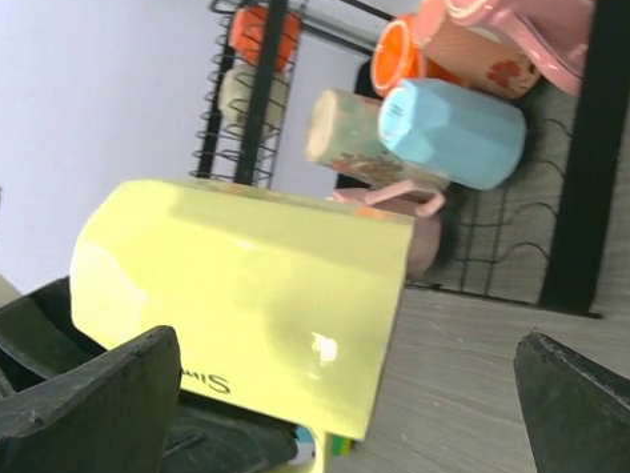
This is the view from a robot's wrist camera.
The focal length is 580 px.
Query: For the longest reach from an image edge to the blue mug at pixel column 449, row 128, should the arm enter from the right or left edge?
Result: left
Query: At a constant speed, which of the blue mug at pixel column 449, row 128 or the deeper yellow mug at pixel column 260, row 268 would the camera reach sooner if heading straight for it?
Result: the deeper yellow mug
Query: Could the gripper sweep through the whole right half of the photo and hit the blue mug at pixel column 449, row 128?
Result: yes
